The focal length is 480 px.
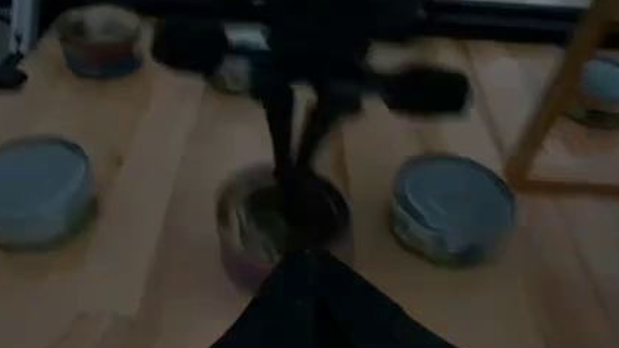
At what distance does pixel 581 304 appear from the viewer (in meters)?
0.33

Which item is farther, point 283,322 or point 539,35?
point 539,35

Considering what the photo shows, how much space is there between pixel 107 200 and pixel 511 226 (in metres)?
0.29

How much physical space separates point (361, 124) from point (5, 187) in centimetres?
30.2

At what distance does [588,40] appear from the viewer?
330 millimetres

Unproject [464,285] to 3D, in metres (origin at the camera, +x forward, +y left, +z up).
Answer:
(0.328, -0.103, -0.075)

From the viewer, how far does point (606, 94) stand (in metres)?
0.48

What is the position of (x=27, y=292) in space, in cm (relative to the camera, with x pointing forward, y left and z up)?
(27.9, 17.8, -7.5)

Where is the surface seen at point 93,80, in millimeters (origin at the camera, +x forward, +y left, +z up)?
(463, 220, 95)

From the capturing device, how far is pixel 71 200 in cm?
30.4

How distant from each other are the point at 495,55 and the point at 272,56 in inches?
15.76

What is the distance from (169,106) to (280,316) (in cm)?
40.4

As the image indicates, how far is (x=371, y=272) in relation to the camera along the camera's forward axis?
327 mm

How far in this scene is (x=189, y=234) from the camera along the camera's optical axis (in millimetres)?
331

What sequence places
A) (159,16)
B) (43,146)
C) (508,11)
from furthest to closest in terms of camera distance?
(508,11) > (159,16) > (43,146)

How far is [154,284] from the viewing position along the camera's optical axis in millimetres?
297

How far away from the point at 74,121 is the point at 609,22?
414 millimetres

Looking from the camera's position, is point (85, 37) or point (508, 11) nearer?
point (85, 37)

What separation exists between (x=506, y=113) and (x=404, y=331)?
1.541 ft

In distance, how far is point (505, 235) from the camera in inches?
13.32

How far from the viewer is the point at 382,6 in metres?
0.24

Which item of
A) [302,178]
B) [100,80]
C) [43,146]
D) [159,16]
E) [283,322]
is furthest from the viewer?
[159,16]
